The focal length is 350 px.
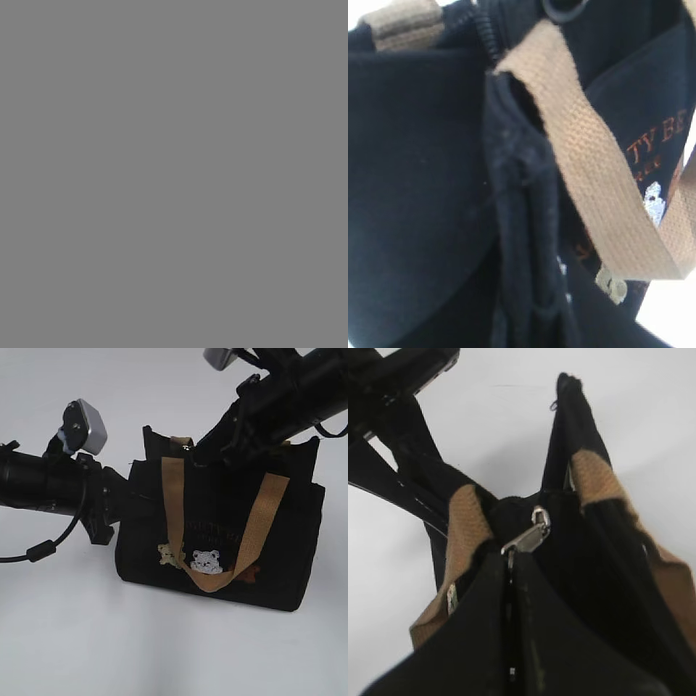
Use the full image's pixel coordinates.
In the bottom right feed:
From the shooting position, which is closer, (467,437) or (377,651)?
(377,651)

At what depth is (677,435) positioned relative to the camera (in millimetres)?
347

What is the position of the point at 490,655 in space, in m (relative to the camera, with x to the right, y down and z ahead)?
(-0.006, 0.025, 0.067)

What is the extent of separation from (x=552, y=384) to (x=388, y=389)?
226 mm

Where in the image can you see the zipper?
[527,538]

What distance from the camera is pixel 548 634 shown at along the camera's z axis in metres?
0.07

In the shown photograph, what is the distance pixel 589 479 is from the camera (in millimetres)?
131

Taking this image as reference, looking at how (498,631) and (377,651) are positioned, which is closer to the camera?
(498,631)

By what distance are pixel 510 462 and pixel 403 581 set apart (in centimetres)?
15.2

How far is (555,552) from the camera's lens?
136 millimetres

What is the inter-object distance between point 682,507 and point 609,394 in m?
0.14

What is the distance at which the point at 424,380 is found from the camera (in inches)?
8.61

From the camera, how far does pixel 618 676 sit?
0.06 metres

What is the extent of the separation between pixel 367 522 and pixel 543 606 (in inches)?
11.92

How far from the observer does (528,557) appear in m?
0.11

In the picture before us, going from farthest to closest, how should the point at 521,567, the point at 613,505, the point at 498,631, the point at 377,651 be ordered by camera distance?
the point at 377,651 → the point at 613,505 → the point at 521,567 → the point at 498,631

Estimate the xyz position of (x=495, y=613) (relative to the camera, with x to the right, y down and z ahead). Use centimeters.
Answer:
(-0.6, 2.1, 8.3)

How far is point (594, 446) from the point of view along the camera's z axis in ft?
0.44
